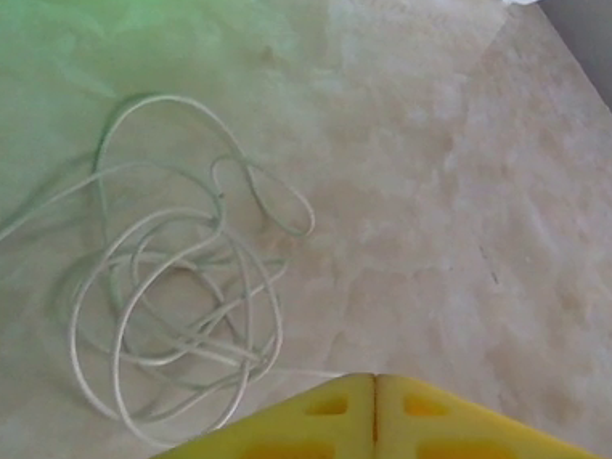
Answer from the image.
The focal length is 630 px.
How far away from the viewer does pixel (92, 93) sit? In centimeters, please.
20.9 cm
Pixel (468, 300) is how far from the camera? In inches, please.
11.3 in
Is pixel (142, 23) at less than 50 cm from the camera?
yep
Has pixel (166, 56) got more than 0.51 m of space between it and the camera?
nope
